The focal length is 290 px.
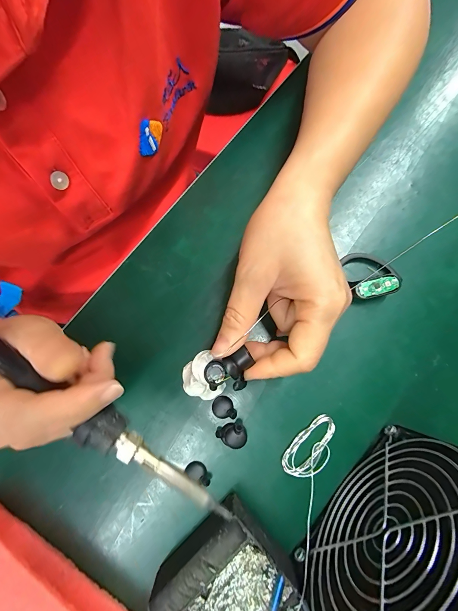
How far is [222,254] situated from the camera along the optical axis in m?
0.241

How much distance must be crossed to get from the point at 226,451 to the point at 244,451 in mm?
13

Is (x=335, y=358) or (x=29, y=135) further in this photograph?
(x=335, y=358)

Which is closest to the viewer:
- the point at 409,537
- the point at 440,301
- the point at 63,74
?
the point at 409,537

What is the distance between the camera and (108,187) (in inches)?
8.60

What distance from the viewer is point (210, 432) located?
220mm

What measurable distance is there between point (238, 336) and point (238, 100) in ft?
2.012

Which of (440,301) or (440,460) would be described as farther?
(440,301)

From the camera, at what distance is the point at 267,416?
0.725 feet

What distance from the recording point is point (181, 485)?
14.2 cm

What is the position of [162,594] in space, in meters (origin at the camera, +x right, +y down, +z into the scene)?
(-0.039, 0.168, 0.167)

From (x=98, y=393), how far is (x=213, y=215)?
0.569ft

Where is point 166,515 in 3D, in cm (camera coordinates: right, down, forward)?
(-4.5, 15.1, 20.7)

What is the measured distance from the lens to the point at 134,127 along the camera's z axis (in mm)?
193

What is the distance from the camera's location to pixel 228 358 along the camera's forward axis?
17.7cm

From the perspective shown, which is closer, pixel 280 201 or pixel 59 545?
pixel 280 201

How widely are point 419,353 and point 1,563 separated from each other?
31.7 centimetres

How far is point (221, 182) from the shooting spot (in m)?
0.257

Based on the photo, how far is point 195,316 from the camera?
0.235m

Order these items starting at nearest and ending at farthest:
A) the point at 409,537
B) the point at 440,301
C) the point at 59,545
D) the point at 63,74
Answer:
1. the point at 409,537
2. the point at 63,74
3. the point at 59,545
4. the point at 440,301

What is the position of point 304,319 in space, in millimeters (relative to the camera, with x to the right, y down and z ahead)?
(42, 8, 159)

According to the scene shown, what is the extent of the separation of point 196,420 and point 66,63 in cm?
24.5

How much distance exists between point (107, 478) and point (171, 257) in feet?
0.581
